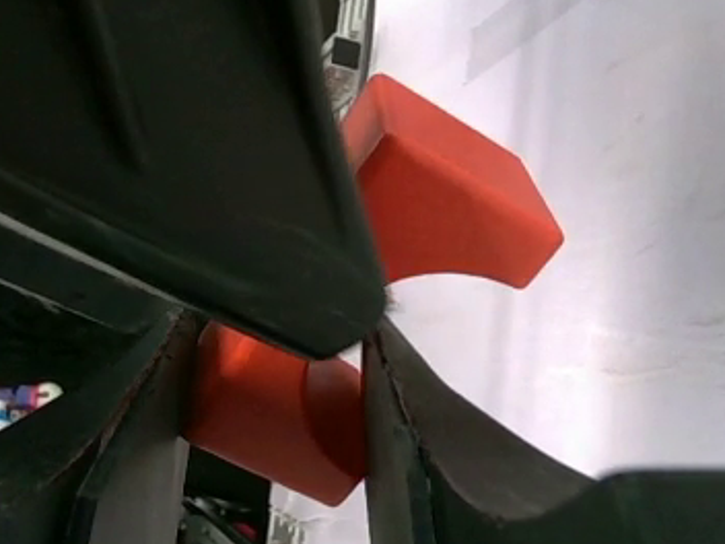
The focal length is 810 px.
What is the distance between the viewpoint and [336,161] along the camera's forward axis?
9.2 cm

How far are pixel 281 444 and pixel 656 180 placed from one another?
0.998ft

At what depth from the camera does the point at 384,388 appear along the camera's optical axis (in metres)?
0.105

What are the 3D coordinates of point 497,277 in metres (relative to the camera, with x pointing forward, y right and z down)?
(0.113, 0.019, 0.001)

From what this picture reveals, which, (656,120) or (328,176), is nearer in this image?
(328,176)

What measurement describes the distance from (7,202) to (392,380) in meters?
0.053

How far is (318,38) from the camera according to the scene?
89mm

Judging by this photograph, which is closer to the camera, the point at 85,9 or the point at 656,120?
the point at 85,9

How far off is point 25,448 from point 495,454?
4.8 centimetres

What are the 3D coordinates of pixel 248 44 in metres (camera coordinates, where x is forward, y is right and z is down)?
(0.086, -0.012, -0.025)

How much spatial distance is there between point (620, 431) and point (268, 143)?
1.045 ft

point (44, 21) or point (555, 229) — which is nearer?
point (44, 21)

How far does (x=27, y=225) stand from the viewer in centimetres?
7.5

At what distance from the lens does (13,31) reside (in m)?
0.073

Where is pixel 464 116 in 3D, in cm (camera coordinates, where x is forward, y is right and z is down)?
(57.9, 7.3, -11.2)

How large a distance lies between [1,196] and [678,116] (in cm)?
34.9

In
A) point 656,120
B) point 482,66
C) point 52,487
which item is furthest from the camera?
point 482,66

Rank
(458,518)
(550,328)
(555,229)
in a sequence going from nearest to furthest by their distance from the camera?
(458,518) < (555,229) < (550,328)

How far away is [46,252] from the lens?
161 mm

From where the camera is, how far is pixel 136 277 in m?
0.083

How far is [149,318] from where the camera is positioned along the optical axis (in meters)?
0.174

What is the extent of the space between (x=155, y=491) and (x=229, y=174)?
34mm

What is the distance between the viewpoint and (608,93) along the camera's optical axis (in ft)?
1.378
